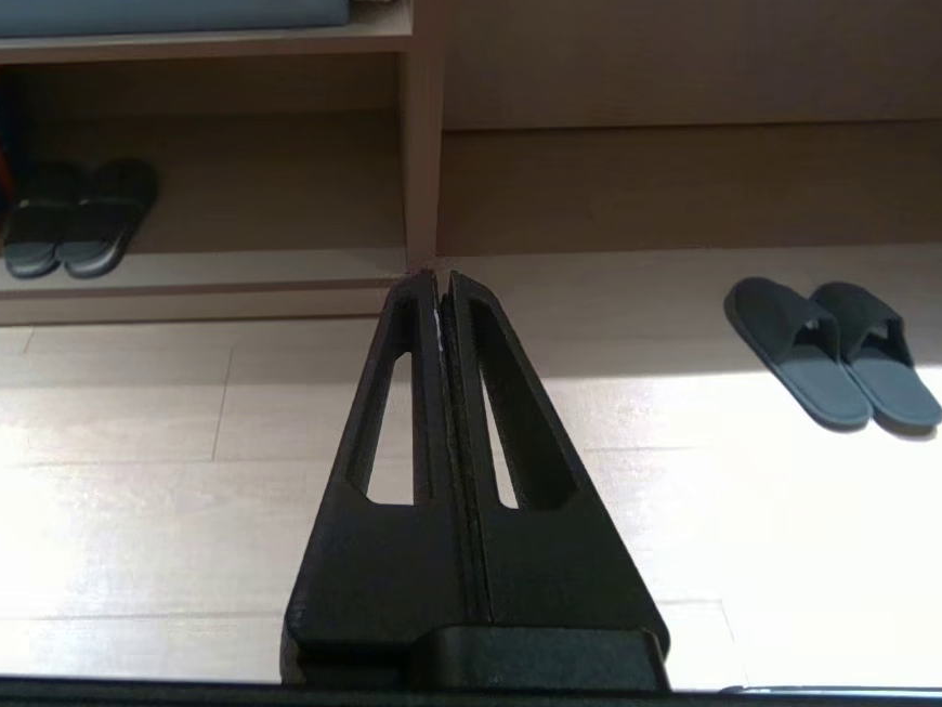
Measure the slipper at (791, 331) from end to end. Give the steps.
True span ≈ 25.9 cm
Edge pixels: (746, 280), (869, 420)
Span in the image = sqrt((869 - 746)^2 + (420 - 280)^2) = 186 px
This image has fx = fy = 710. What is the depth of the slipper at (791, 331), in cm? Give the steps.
Distance = focal length * true span / span in the image = 710 * 25.9 / 186 = 98.9 cm
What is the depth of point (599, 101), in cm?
139.5
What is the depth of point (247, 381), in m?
0.99
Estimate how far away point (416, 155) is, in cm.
88.1
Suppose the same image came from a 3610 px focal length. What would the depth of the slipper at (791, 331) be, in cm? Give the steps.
Distance = focal length * true span / span in the image = 3610 * 25.9 / 186 = 502.7 cm
